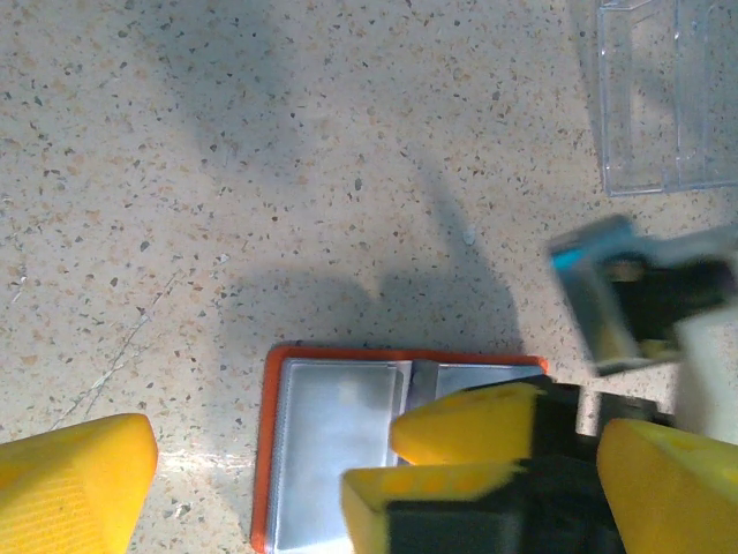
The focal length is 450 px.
Question: How far would I have to move to get from the point at (427, 100) to the point at (270, 359) in a straight line?
(A) 14.2 cm
(B) 6.8 cm
(C) 9.8 cm
Answer: (A) 14.2 cm

Question: How far is the point at (457, 135) from me, looking through this camera?
(A) 22.1 cm
(B) 11.4 cm
Answer: (A) 22.1 cm

Question: Is the point at (675, 461) or the point at (382, 383) the nearer one?
(A) the point at (382, 383)
(B) the point at (675, 461)
Answer: (B) the point at (675, 461)

Question: Is the point at (427, 100) out past 28 cm from the camera?
(A) No
(B) Yes
Answer: (A) No

Question: distance from camera to the point at (270, 359)?
(A) 11.0 cm
(B) 37.9 cm
(C) 20.4 cm
Answer: (C) 20.4 cm

Question: Is the point at (332, 122) less than 10 cm from the camera?
(A) Yes
(B) No
Answer: (B) No

